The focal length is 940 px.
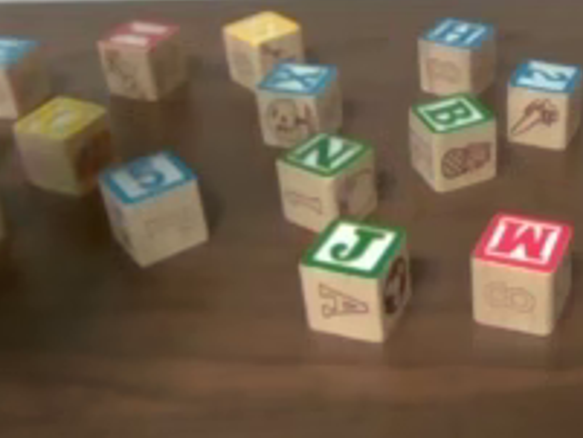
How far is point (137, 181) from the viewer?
395 millimetres

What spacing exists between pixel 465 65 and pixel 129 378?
222 millimetres

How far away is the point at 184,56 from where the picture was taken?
1.721 ft

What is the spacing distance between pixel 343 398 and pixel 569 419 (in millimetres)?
76

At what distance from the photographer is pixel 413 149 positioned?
428mm

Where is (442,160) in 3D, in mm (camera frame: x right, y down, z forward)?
(66, -25, 409)

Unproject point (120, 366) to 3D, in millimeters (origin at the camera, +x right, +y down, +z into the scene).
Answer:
(-57, 52, 355)

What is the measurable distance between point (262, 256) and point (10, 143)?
165mm

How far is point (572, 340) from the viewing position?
1.077 feet

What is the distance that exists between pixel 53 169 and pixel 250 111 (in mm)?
101

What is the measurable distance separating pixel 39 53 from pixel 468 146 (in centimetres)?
23.4

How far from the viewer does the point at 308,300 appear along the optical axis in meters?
0.35

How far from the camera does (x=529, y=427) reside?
29.9 centimetres

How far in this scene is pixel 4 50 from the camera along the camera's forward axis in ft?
1.68

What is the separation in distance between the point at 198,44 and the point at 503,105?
0.19 m

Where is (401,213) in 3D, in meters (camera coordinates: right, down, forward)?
(0.048, -0.002, 0.405)

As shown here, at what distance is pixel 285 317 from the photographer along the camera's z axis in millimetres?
362

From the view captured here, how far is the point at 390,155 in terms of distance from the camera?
0.45 meters
